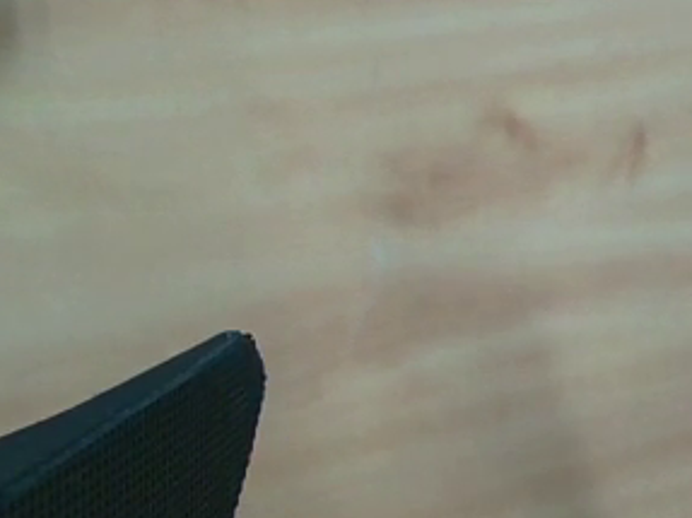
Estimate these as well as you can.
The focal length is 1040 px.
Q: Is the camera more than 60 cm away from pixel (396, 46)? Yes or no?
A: No
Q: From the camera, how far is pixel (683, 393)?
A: 27.7 cm
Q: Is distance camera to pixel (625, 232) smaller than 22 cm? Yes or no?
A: No
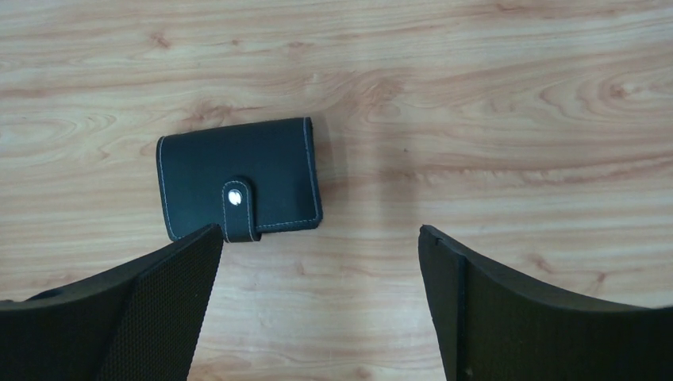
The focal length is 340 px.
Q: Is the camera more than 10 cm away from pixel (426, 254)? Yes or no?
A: Yes
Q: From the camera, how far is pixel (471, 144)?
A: 23.0 cm
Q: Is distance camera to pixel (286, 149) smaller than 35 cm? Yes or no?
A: Yes
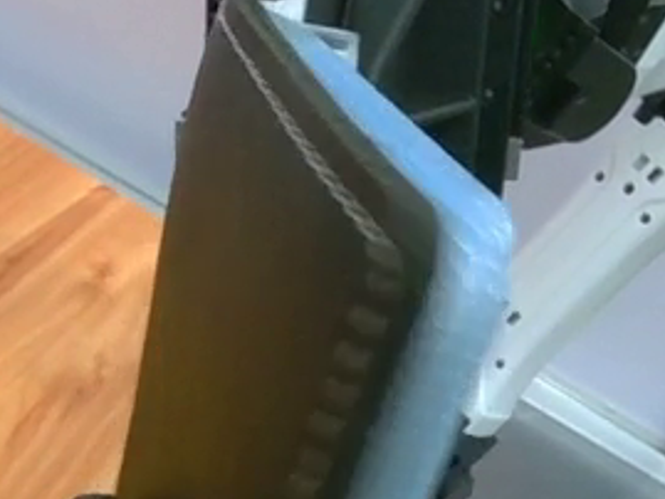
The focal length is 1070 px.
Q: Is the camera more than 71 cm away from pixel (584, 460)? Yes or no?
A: Yes
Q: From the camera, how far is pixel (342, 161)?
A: 8.1 cm
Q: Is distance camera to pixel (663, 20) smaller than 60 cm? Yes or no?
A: Yes
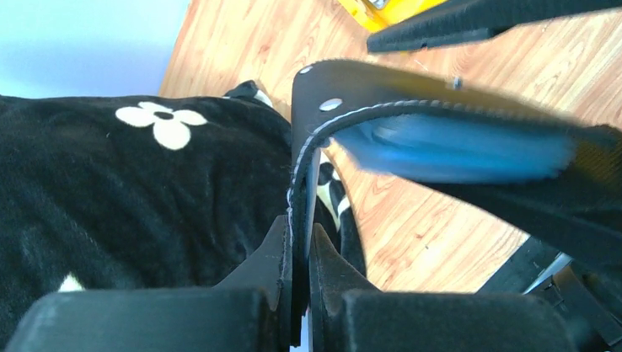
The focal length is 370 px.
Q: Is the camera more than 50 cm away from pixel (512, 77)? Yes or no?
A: No
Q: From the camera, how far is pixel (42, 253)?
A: 26.2 cm
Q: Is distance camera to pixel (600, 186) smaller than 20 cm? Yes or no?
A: Yes
